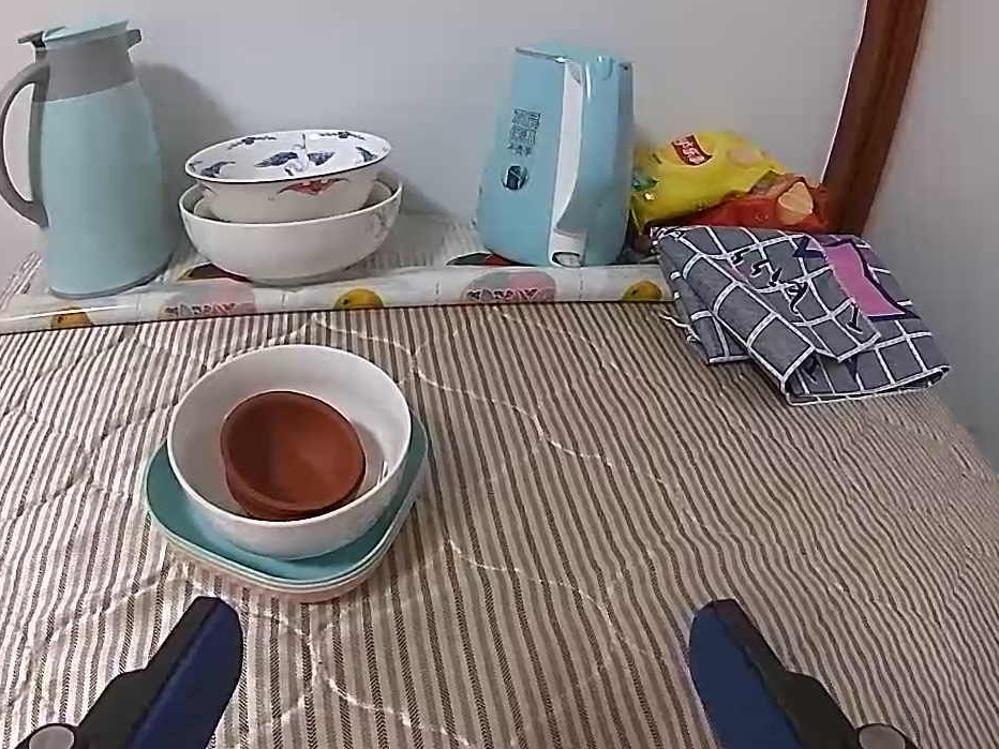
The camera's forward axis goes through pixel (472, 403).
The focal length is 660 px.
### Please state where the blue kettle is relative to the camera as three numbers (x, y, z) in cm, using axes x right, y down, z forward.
[-30.7, -20.4, 46.2]

